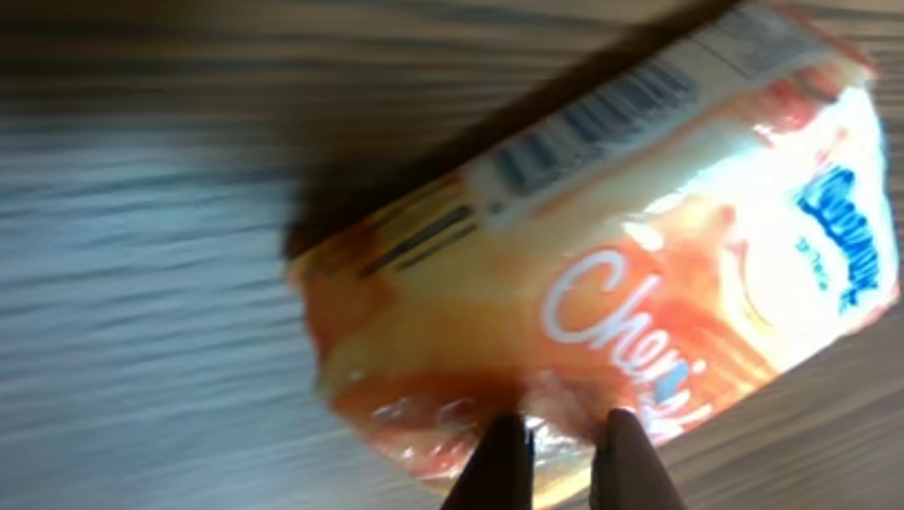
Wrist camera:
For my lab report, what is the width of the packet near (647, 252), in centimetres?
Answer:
4.7 centimetres.
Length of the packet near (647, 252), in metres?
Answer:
0.073 metres.
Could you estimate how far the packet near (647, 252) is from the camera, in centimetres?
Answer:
8.3 centimetres.
